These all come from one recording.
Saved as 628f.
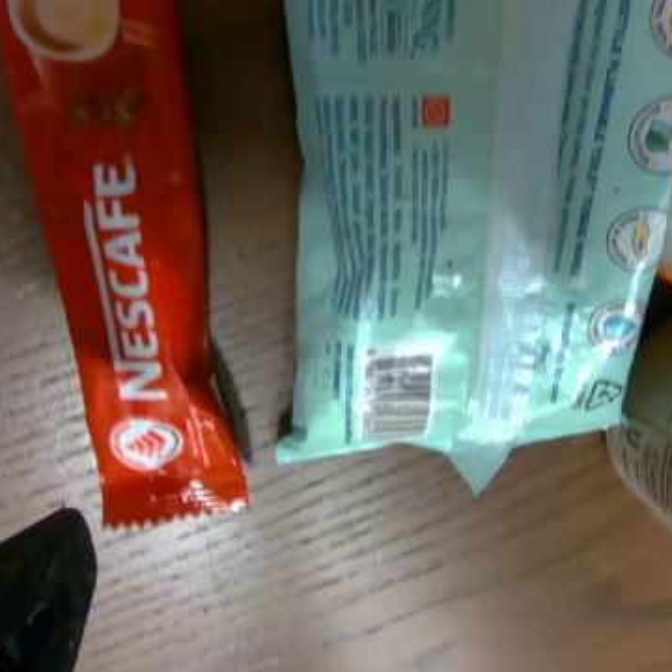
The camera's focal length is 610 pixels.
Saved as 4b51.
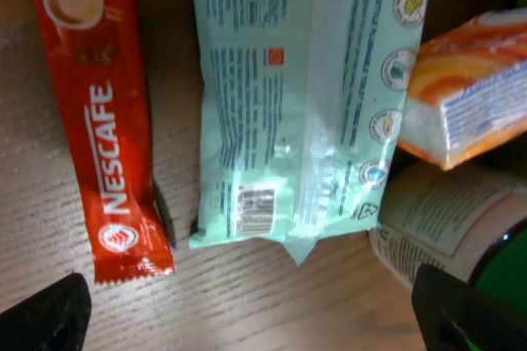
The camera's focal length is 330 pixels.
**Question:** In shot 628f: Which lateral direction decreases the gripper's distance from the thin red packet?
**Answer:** left

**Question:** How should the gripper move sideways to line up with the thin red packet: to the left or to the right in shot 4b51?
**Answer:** left

